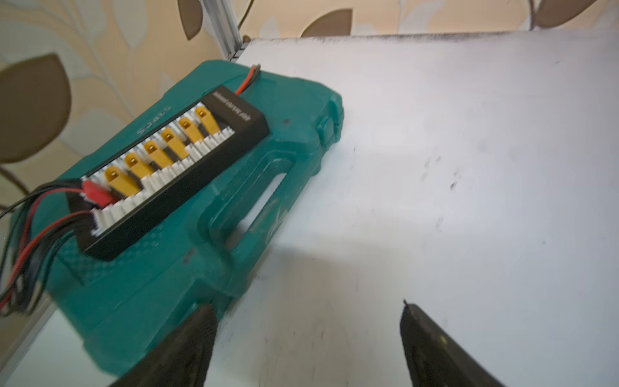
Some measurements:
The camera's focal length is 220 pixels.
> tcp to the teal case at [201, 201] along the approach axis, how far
Roughly 74 mm.
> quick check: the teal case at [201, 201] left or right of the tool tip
Hmm, left.
